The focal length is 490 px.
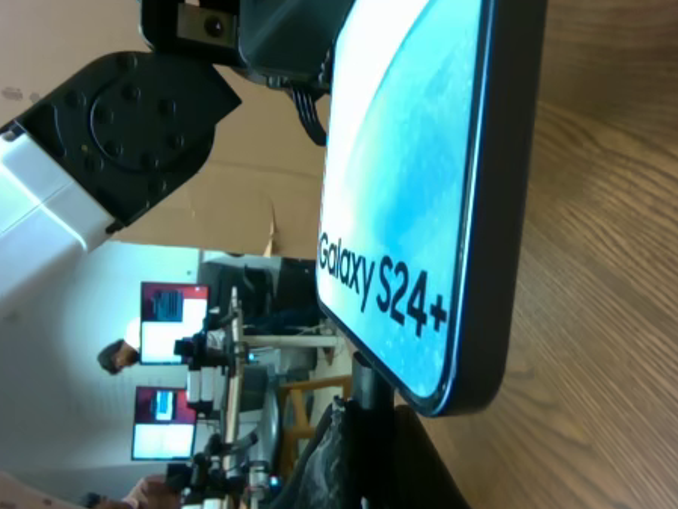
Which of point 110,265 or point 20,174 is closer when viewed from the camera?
point 20,174

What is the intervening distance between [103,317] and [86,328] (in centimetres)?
13.2

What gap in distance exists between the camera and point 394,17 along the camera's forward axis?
80mm

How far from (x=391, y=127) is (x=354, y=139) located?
0.078 ft

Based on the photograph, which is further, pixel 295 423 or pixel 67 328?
pixel 67 328

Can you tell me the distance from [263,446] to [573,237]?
6.900ft

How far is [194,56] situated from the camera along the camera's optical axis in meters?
0.15

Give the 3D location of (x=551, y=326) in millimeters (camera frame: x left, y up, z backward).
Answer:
(-136, -46, -301)

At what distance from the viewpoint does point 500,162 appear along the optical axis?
54mm

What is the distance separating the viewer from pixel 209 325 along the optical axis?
2846 millimetres

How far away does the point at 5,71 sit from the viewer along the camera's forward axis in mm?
676

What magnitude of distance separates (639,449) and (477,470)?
16.3cm

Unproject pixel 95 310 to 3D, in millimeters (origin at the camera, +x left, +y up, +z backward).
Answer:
(1658, -383, -3534)

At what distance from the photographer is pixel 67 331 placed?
3.53 m

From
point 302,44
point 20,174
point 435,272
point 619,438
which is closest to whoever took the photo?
point 435,272

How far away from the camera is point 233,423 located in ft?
8.55

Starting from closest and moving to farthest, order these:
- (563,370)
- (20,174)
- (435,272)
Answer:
1. (435,272)
2. (20,174)
3. (563,370)

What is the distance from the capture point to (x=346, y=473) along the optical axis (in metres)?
0.07

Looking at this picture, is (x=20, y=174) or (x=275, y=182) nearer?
(x=20, y=174)

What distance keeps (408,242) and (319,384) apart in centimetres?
248.9

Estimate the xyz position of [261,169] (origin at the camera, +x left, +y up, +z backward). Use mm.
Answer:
(121, 136, -802)

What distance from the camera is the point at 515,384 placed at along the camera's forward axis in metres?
0.33

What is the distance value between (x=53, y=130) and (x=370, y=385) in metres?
0.18
